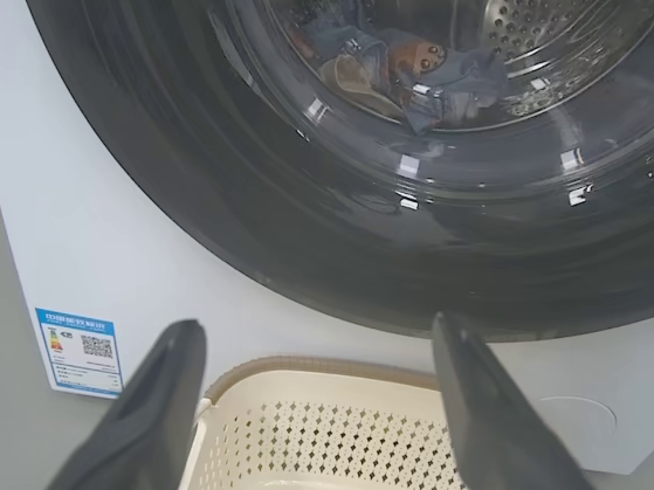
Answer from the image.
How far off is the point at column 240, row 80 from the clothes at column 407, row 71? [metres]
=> Around 0.120 metres.
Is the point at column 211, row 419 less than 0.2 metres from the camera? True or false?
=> False
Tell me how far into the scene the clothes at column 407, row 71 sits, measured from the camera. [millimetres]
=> It's 376 millimetres away.
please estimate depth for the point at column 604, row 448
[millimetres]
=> The depth is 519 millimetres.
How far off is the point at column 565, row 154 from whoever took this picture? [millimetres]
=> About 349 millimetres.
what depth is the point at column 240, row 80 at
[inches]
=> About 12.5 inches.
